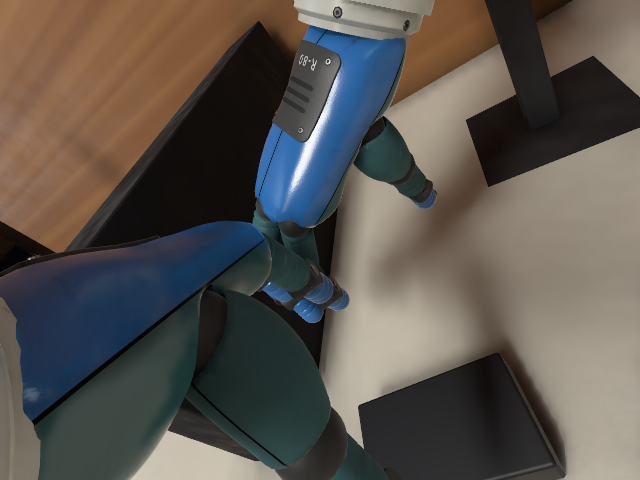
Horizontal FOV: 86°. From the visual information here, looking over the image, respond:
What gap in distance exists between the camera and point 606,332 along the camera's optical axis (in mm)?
200

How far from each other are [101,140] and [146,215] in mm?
558

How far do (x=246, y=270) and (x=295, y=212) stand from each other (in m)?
0.065

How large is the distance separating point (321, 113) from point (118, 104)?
59.1 centimetres

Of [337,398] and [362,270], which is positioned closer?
[337,398]

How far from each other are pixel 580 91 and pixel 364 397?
34.1 cm

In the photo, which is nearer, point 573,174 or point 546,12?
point 573,174

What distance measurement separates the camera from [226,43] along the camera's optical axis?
19.85 inches

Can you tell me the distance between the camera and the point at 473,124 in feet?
1.287

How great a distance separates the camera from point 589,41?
0.360 m

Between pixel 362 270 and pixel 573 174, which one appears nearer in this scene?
pixel 573 174

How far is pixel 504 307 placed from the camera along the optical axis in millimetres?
245

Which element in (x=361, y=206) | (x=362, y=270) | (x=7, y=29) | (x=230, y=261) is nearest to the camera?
(x=230, y=261)

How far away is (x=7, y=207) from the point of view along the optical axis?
83.6 centimetres

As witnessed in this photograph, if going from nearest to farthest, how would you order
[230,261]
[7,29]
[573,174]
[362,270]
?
1. [230,261]
2. [573,174]
3. [362,270]
4. [7,29]

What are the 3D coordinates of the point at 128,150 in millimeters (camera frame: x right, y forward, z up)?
(-370, 668, 173)

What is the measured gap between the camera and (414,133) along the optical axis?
17.96 inches

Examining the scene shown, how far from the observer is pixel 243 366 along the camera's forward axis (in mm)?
80

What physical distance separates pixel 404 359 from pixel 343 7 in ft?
0.764

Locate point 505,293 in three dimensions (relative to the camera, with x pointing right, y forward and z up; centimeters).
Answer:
(13.5, 25.1, -3.9)

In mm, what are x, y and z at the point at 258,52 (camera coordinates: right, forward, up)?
(-76, 426, 231)

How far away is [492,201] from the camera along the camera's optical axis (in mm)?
309

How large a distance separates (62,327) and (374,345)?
264 mm
